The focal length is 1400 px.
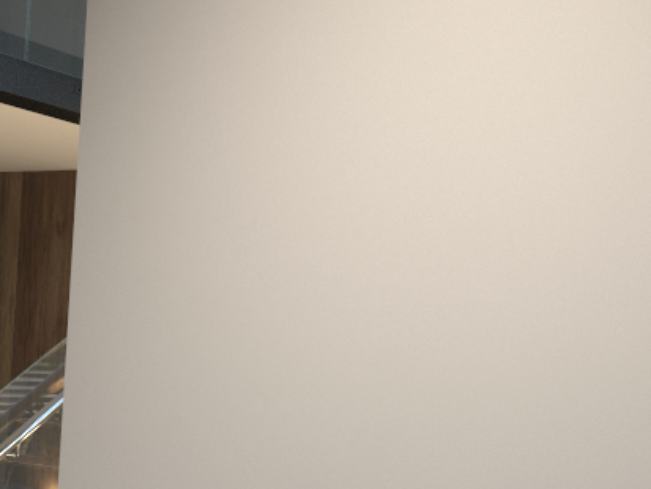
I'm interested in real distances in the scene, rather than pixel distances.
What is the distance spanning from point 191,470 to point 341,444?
0.64ft

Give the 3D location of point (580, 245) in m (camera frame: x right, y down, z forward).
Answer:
(0.25, 0.00, 1.38)

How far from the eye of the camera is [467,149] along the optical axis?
1.44 meters

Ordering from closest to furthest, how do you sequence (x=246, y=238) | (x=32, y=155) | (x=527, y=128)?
1. (x=527, y=128)
2. (x=246, y=238)
3. (x=32, y=155)

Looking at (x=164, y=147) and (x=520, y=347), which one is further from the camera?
(x=164, y=147)

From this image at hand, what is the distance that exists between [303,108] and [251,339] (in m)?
0.26

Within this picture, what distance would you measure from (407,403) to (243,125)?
1.21ft

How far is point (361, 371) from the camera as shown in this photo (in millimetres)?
1474

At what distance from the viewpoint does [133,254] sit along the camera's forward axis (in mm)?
1631

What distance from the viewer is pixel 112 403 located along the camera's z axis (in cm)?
162

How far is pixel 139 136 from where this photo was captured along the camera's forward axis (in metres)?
1.64

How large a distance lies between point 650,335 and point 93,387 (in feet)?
2.17

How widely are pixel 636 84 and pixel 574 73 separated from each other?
0.06 meters

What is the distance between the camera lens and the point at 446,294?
4.72ft

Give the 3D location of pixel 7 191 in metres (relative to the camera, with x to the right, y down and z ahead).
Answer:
(-2.66, -0.44, 11.62)

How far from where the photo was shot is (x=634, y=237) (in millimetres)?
1352

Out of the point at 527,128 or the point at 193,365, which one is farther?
the point at 193,365

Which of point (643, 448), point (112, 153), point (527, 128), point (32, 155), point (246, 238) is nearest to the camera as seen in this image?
point (643, 448)

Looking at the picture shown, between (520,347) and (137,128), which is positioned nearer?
(520,347)

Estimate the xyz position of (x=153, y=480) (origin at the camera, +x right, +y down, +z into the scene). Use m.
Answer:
(-0.20, 0.27, 1.59)

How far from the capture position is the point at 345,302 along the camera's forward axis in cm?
149

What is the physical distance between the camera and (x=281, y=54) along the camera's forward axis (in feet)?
5.13

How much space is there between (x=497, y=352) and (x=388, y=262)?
0.51 ft
